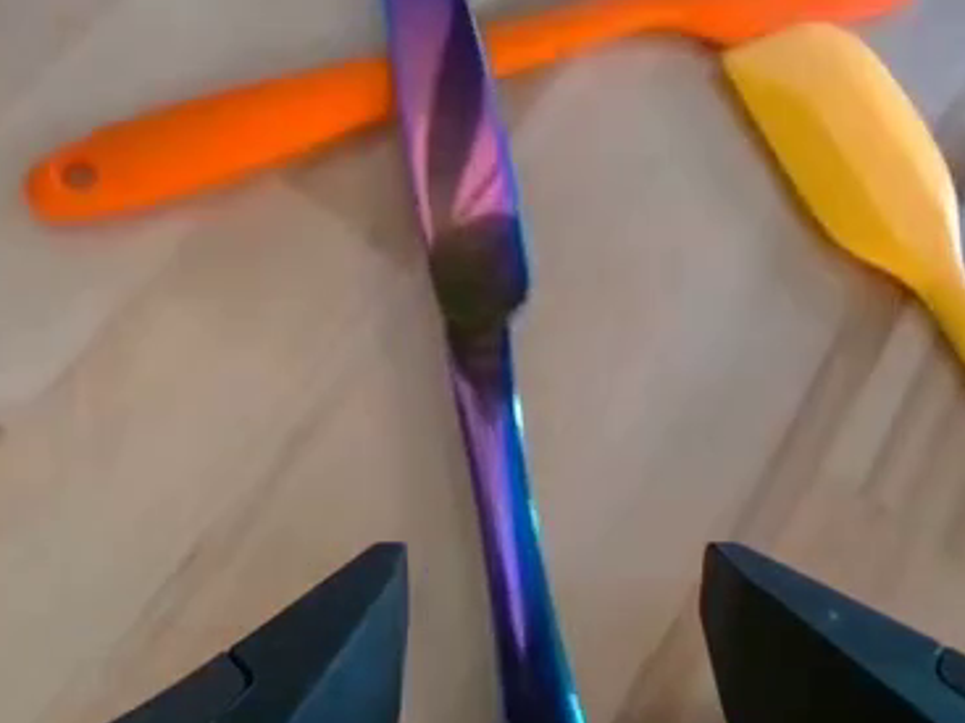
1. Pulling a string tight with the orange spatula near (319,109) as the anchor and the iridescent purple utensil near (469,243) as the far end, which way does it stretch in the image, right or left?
right
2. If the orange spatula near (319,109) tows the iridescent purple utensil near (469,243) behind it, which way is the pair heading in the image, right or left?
left
